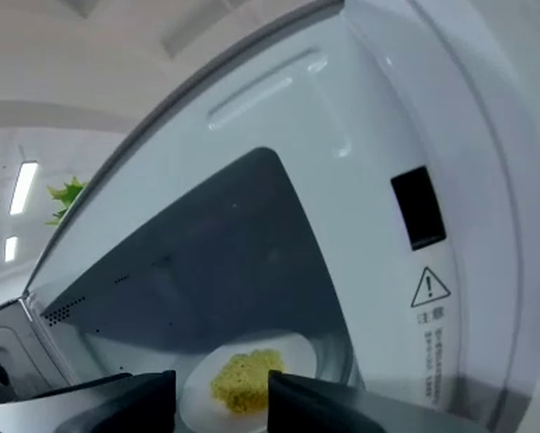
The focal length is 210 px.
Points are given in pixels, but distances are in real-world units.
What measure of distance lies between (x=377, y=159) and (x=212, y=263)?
340 mm

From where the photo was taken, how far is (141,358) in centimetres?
22.8

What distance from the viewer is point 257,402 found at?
5.80 inches

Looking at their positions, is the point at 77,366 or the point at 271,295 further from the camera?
the point at 271,295

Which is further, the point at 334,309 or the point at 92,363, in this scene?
the point at 334,309

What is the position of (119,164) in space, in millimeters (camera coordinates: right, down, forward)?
(-61, -25, 75)

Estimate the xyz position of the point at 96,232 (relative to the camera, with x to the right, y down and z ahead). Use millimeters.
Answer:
(-86, 4, 84)

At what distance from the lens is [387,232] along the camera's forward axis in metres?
0.060

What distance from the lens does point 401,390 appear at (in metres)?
0.062

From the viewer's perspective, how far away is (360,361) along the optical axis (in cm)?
6.5

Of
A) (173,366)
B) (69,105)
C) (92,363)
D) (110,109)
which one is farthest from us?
(110,109)

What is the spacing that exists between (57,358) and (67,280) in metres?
0.141

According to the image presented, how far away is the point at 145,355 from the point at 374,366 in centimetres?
32.6

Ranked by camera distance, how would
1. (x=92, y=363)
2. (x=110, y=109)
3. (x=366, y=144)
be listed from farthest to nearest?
(x=110, y=109), (x=92, y=363), (x=366, y=144)

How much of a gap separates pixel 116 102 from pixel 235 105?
6.168 feet

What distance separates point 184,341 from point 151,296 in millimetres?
103

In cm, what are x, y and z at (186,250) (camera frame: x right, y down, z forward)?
(-15.3, 6.0, 36.3)

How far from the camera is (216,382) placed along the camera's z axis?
0.185 m

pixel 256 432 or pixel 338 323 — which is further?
pixel 338 323

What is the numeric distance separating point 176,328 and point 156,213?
0.335 m

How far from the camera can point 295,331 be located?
0.252 metres

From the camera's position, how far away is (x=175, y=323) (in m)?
0.318

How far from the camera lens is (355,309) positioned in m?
0.065
